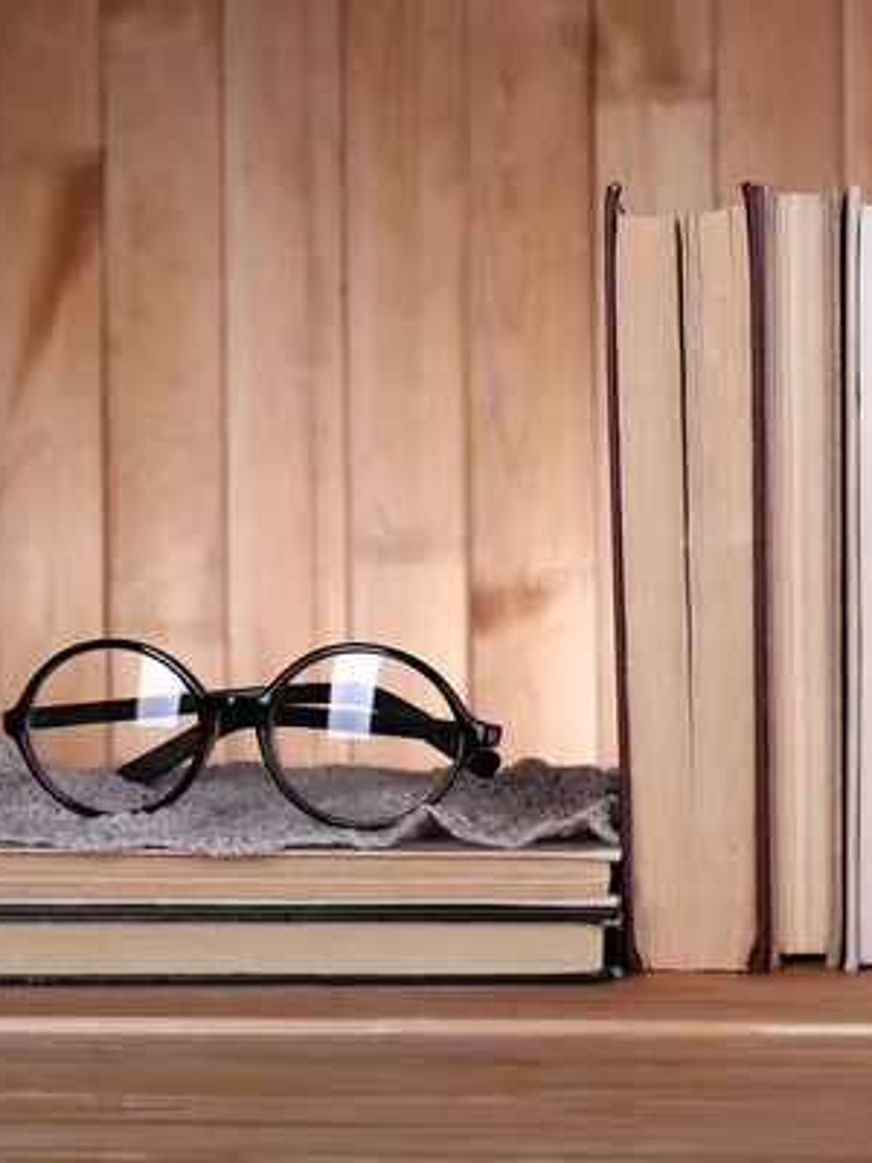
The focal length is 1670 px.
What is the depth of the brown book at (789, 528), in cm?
64.1
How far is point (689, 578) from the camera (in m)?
0.639
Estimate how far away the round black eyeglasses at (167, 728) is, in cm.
71.2
